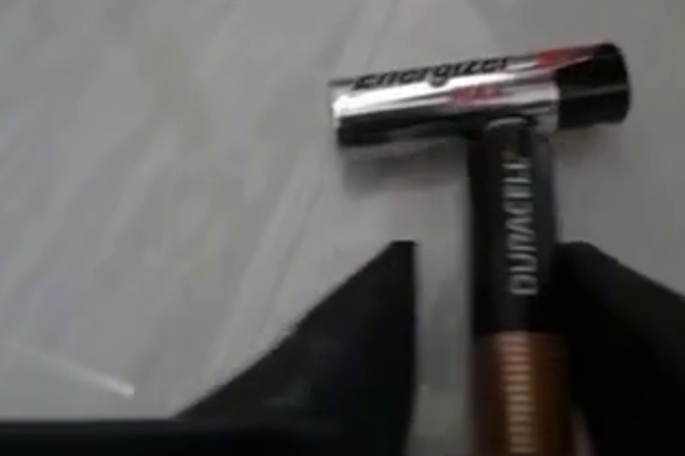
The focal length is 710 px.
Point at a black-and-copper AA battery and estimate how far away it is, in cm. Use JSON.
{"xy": [519, 344], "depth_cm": 8.6}
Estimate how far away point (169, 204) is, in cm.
10.7
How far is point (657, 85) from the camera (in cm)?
11.8
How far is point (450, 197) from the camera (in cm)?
10.5
